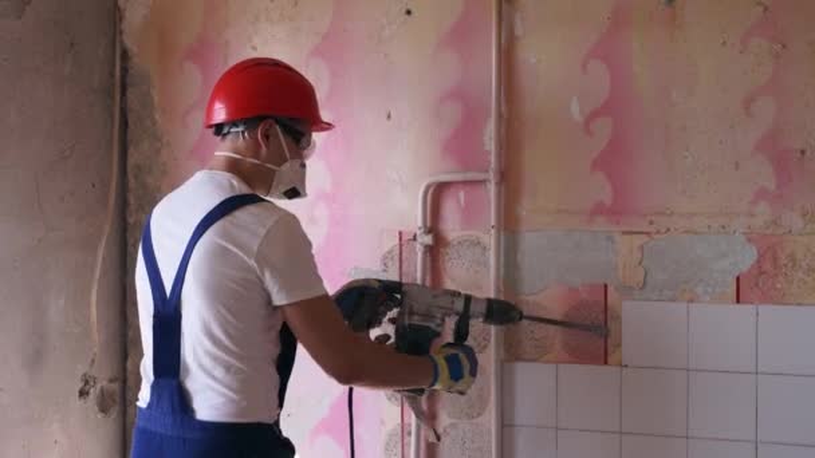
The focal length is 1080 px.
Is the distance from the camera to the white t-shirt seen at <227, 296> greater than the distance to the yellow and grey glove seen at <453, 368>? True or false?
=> false
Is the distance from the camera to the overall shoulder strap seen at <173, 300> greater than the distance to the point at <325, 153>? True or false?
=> false
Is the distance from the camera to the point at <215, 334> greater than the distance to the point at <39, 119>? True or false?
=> false
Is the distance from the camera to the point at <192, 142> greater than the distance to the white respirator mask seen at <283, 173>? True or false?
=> true
